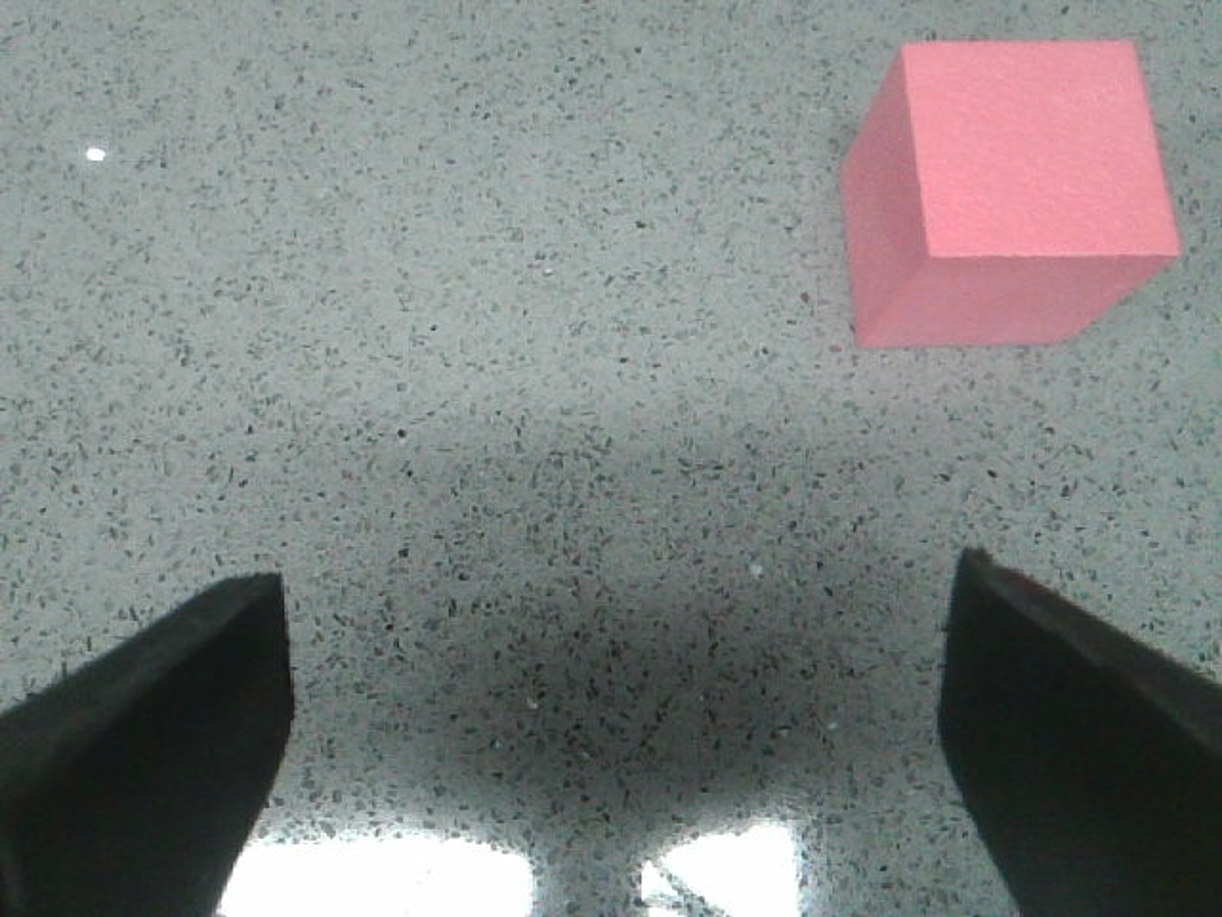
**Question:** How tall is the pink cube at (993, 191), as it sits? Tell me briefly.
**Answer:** I'd say 5.7 cm.

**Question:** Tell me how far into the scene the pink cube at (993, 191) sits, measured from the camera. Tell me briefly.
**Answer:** I'd say 22.1 cm.

